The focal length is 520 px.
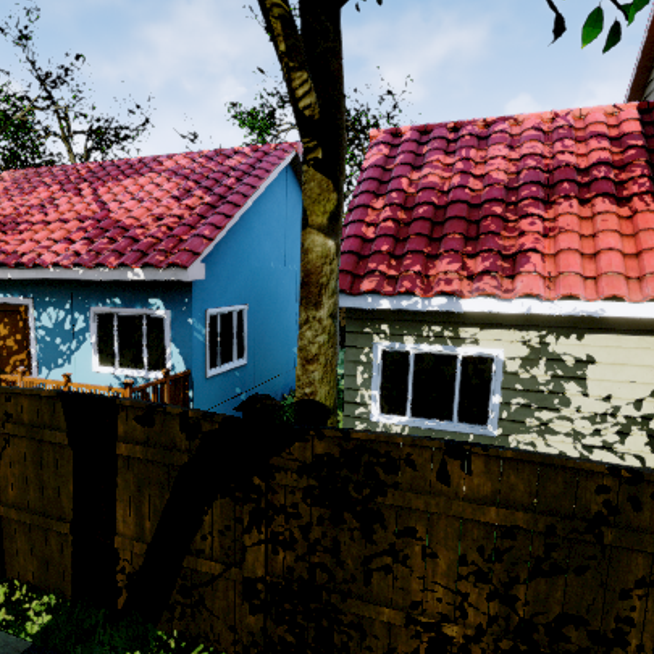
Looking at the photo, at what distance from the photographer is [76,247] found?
10.2 meters

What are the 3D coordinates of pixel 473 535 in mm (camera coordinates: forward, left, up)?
(4013, -1082, -1582)

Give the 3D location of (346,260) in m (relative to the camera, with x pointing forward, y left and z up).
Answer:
(8.94, -0.27, 1.10)

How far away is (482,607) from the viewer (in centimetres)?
405

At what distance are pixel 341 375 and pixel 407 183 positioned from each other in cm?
991

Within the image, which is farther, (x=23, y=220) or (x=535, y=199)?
(x=23, y=220)

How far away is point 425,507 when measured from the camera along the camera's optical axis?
4062 mm

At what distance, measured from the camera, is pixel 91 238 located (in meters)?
10.5

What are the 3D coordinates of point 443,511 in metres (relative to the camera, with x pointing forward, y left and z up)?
(4.03, -0.86, -1.41)

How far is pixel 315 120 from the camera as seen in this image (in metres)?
5.25

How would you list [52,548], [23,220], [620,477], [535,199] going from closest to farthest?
[620,477]
[52,548]
[535,199]
[23,220]

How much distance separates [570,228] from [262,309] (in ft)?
23.2

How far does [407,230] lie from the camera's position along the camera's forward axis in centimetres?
932

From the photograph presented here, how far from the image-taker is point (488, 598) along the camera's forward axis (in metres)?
4.03

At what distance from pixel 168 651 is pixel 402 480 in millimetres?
2895

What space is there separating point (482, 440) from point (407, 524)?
4.91m

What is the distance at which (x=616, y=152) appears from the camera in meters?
9.65

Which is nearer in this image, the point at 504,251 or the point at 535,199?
the point at 504,251

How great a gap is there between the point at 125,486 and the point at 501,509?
3453mm

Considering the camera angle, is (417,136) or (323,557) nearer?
(323,557)

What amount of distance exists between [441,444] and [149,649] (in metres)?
3.58

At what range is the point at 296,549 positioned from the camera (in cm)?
444

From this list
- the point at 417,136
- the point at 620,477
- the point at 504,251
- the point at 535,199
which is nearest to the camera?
the point at 620,477
